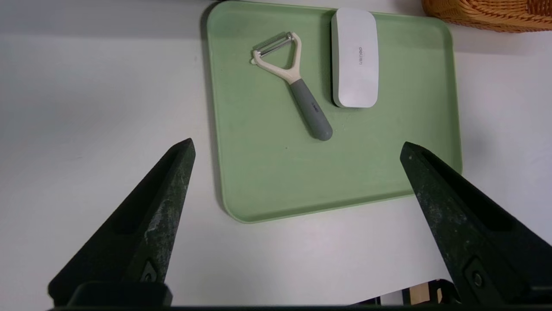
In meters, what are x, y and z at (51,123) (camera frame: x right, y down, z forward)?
(-0.229, -0.034, 0.282)

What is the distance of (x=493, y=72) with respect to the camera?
1.618 feet

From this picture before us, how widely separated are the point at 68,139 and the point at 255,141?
7.89 inches

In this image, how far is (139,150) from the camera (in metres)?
0.308

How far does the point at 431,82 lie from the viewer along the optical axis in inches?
17.43

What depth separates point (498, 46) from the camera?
1.638 feet

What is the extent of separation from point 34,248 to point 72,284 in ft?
0.973

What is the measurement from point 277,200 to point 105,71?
24.5 centimetres

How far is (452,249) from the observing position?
0.289 ft

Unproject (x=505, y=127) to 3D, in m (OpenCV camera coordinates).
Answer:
(0.418, -0.055, 0.499)

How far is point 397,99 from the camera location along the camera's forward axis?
0.420m

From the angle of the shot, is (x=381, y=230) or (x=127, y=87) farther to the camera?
(x=381, y=230)

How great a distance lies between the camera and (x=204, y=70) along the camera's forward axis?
332 mm

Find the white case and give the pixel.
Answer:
(355, 60)

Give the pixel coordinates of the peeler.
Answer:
[317, 114]

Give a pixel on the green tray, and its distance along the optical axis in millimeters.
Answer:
[345, 172], 388 millimeters

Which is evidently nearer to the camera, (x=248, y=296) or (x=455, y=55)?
(x=248, y=296)

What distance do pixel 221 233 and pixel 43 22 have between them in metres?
0.292

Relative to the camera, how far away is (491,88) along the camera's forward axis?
1.608 feet

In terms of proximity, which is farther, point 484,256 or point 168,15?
point 168,15
